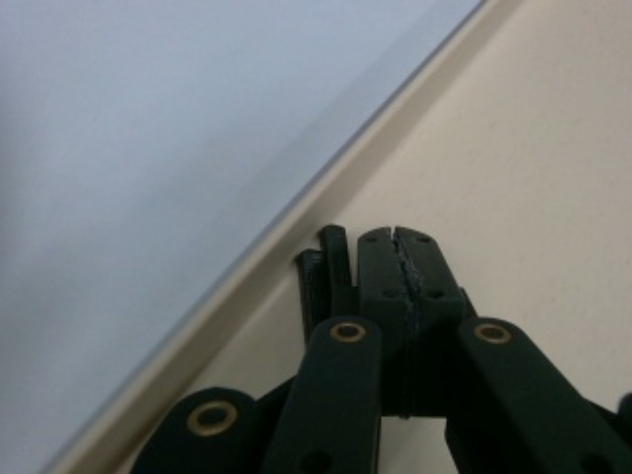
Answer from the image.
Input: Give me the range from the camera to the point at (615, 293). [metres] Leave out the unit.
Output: 0.117
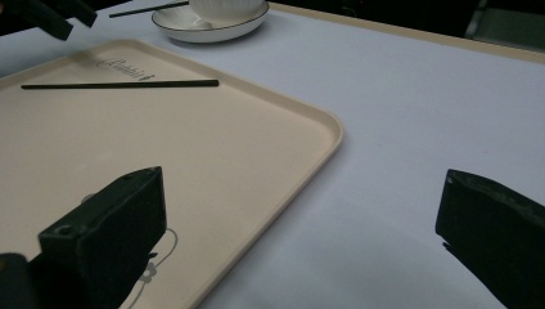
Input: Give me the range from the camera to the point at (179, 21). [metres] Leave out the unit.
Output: 0.443
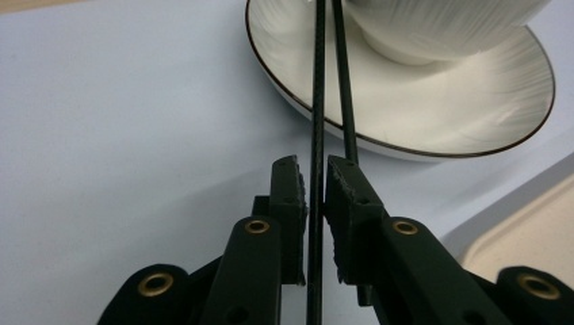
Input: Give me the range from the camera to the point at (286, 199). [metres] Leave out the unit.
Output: 0.078
